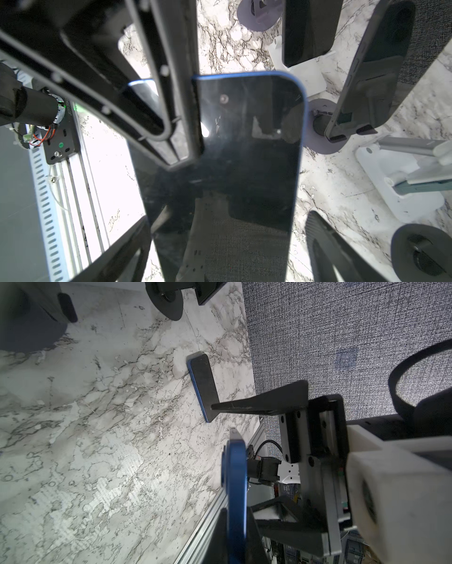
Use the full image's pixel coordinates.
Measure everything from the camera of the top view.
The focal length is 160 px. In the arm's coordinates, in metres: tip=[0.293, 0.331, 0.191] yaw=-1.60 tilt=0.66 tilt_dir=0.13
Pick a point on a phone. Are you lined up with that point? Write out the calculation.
Phone: pixel (246, 151)
Where the gripper would land if lowered straight down: (231, 187)
Error right in the image ≈ 0.016 m
Error up in the image ≈ 0.037 m
Image right, in the arm's axes = (cos(yaw), sin(yaw)) = (cos(-1.60), sin(-1.60)) = (-0.029, -1.000)
Image up, in the arm's axes = (-sin(yaw), cos(yaw)) = (1.000, -0.029)
Move = error right × image right + error up × image up = 0.016 × (-0.029, -1.000) + 0.037 × (1.000, -0.029) = (0.037, -0.017) m
New position = tip + move = (0.293, 0.331) + (0.037, -0.017) = (0.330, 0.314) m
Distance to move = √(0.037² + (-0.017)²) = 0.041 m
Lined up (within 0.02 m)? 0.041 ≥ 0.02, so no
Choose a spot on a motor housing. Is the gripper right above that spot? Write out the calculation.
Motor housing: pixel (38, 107)
Where the gripper would land if lowered straight down: (231, 187)
Error right in the image ≈ -0.354 m
Error up in the image ≈ 0.136 m
Image right, in the arm's axes = (cos(yaw), sin(yaw)) = (cos(-1.60), sin(-1.60)) = (-0.029, -1.000)
Image up, in the arm's axes = (-sin(yaw), cos(yaw)) = (1.000, -0.029)
Move = error right × image right + error up × image up = -0.354 × (-0.029, -1.000) + 0.136 × (1.000, -0.029) = (0.146, 0.350) m
New position = tip + move = (0.293, 0.331) + (0.146, 0.350) = (0.439, 0.681) m
Distance to move = √(0.146² + 0.350²) = 0.379 m
Lined up (within 0.02 m)? 0.379 ≥ 0.02, so no
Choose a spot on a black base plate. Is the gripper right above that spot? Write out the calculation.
Black base plate: pixel (71, 136)
Where the gripper would land if lowered straight down: (231, 187)
Error right in the image ≈ -0.321 m
Error up in the image ≈ 0.090 m
Image right, in the arm's axes = (cos(yaw), sin(yaw)) = (cos(-1.60), sin(-1.60)) = (-0.029, -1.000)
Image up, in the arm's axes = (-sin(yaw), cos(yaw)) = (1.000, -0.029)
Move = error right × image right + error up × image up = -0.321 × (-0.029, -1.000) + 0.090 × (1.000, -0.029) = (0.099, 0.318) m
New position = tip + move = (0.293, 0.331) + (0.099, 0.318) = (0.392, 0.649) m
Distance to move = √(0.099² + 0.318²) = 0.333 m
Lined up (within 0.02 m)? 0.333 ≥ 0.02, so no
